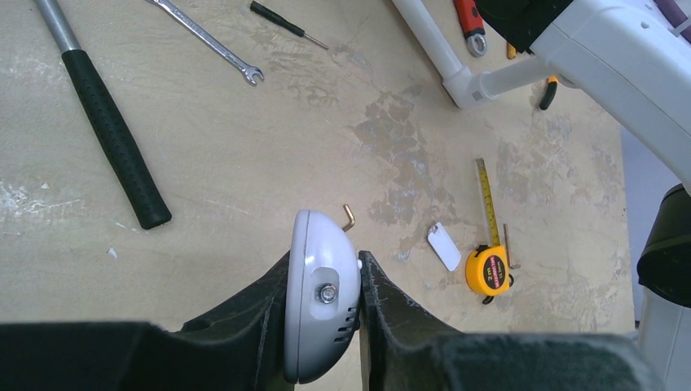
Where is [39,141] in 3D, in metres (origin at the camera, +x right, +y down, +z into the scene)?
(-0.203, -0.037, 0.226)

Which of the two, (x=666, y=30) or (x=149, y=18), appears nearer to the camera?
(x=666, y=30)

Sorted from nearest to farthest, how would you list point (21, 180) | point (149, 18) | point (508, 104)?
point (21, 180) → point (149, 18) → point (508, 104)

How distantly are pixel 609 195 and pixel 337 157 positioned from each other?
57.3 centimetres

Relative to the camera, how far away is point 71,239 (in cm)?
23.0

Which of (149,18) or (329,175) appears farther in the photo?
(329,175)

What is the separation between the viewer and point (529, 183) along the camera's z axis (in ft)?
1.66

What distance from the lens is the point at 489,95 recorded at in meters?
0.40

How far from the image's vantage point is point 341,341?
11.1cm

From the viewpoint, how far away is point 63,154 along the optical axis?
0.760ft

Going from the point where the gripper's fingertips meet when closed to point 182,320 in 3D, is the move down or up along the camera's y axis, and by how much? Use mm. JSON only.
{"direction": "down", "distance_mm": 67}

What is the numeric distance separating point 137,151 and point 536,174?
508 millimetres

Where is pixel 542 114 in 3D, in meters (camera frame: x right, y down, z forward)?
(0.299, -0.131, 0.543)

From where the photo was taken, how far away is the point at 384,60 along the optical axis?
38.5 centimetres

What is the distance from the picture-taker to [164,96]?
267 mm

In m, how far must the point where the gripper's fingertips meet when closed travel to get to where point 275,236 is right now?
0.17

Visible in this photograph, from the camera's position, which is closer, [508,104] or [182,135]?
[182,135]

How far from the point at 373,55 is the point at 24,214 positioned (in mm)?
325

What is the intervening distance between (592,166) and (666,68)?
1.521 ft

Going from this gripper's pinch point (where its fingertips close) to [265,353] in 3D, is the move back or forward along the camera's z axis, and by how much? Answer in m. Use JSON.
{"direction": "back", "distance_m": 0.064}

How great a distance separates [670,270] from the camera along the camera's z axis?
0.865 ft

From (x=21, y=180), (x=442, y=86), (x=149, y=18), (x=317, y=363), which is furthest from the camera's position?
(x=442, y=86)

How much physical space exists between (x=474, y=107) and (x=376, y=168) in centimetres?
15.9

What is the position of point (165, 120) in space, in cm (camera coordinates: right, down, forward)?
(-14.2, -5.9, 26.6)

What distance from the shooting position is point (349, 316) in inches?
4.41

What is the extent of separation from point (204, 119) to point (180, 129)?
0.02m

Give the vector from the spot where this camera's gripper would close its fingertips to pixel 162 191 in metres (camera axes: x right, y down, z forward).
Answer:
(-0.133, -0.030, 0.112)
